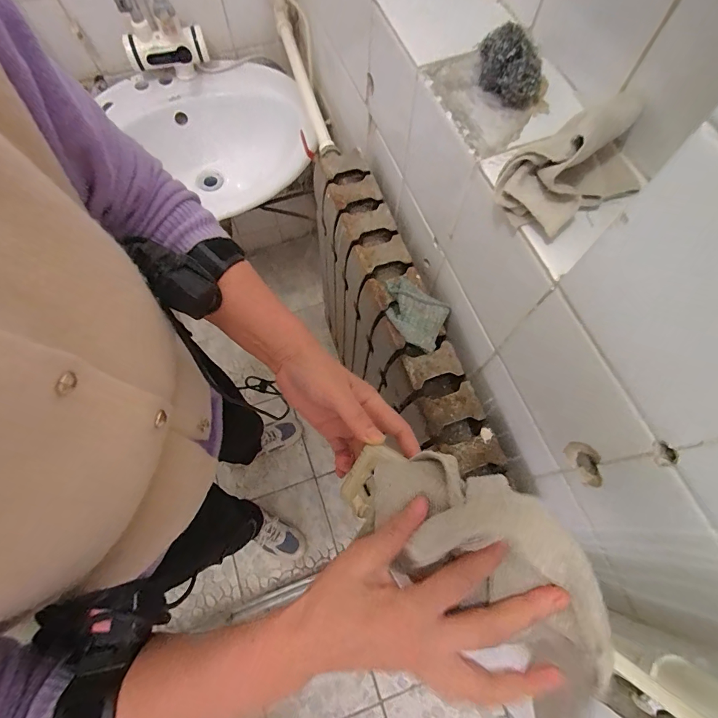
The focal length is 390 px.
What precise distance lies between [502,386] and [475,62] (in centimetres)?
38.3

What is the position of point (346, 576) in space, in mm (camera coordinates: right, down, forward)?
(-8, 140, 249)

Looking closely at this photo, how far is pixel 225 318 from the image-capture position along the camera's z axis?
0.361 m

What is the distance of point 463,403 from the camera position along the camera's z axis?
511mm

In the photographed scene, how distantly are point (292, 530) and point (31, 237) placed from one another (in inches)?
46.91

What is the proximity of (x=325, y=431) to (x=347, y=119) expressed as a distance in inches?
28.50

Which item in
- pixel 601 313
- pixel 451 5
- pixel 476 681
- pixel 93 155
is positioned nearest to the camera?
pixel 476 681

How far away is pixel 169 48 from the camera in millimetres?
837

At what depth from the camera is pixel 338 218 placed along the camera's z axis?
628mm

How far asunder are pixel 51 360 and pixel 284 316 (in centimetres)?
18.1

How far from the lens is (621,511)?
35.4 cm

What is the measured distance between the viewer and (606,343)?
1.021 ft

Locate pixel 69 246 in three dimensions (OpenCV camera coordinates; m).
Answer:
(-0.171, -0.066, 0.228)

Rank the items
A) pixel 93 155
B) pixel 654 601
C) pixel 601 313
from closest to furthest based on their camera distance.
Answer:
pixel 93 155 → pixel 601 313 → pixel 654 601

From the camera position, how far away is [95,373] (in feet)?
0.802

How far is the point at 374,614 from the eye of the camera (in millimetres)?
228

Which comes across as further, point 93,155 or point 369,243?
point 369,243

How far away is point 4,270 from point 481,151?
0.410 meters

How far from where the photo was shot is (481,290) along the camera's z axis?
47.1cm

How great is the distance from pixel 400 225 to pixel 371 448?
1.547 ft

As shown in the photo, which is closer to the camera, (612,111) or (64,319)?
(64,319)

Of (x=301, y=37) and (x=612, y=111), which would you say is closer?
(x=612, y=111)

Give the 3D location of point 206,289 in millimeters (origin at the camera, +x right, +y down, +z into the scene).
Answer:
(-126, -57, 320)
